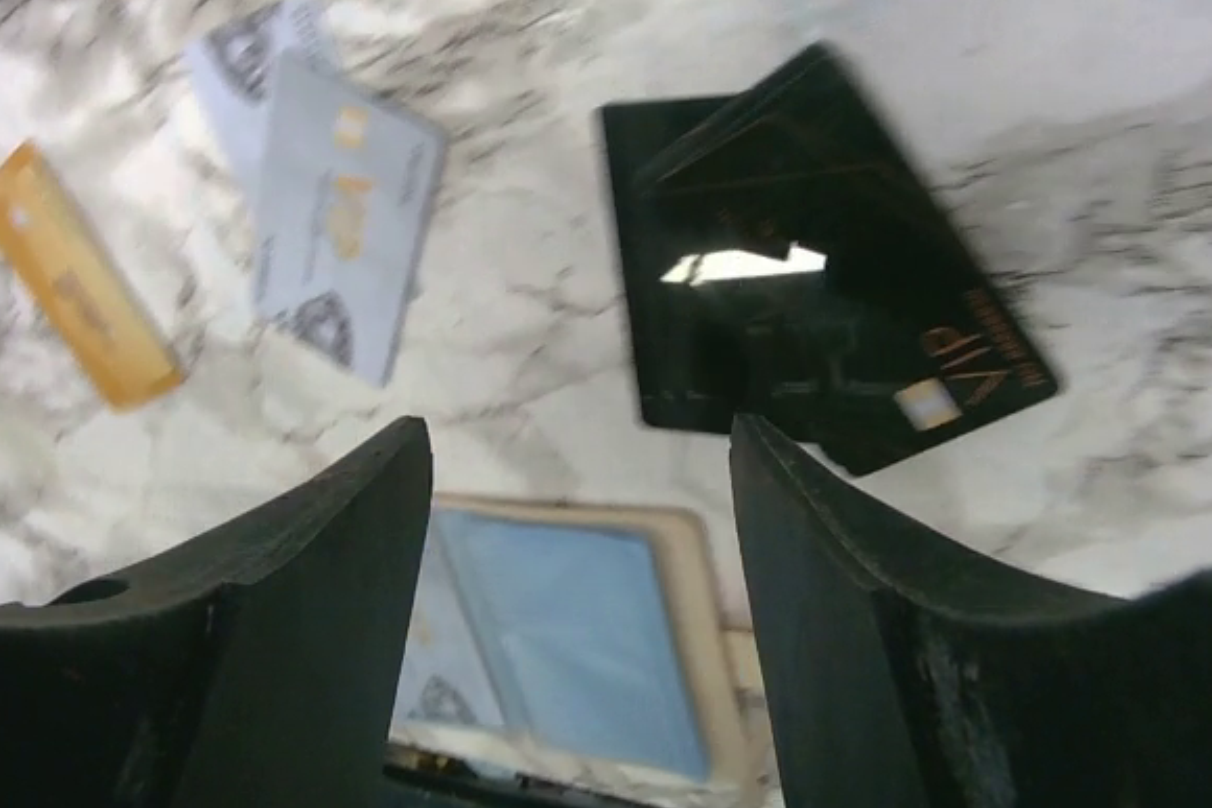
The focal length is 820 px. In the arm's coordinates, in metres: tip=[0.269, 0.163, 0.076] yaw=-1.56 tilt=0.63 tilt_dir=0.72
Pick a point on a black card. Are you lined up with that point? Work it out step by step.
Black card: at (803, 291)
Where the gripper would land, going straight down: (692, 318)
Offset right in the picture ≈ 0.026 m
Offset up in the picture ≈ 0.012 m
Picture right, in the arm's axes = (cos(yaw), sin(yaw)) = (cos(-1.56), sin(-1.56)) = (0.011, -1.000)
Picture up, in the arm's axes = (-sin(yaw), cos(yaw)) = (1.000, 0.011)
Move = offset right × picture right + offset up × picture up = 0.026 × (0.011, -1.000) + 0.012 × (1.000, 0.011) = (0.012, -0.026) m
Target = tip + move = (0.269, 0.163) + (0.012, -0.026) = (0.281, 0.137) m
Length of the move = √(0.012² + (-0.026)²) = 0.029 m
Lined up (within 0.02 m)? 0.029 ≥ 0.02, so no
